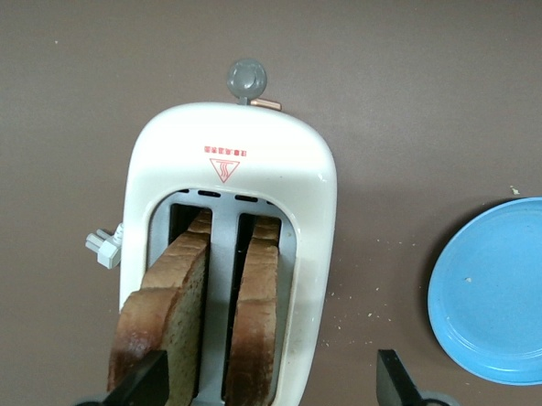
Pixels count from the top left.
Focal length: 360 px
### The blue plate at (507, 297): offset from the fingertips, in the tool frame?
In the end effector's own frame, reaching the blue plate at (507, 297) takes a move of 0.231 meters to the right, 0.033 meters down and 0.202 meters forward.

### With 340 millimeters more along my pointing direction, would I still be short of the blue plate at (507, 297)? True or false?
False

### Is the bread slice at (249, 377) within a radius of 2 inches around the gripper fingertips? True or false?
True

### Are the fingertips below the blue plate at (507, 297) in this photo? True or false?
True.

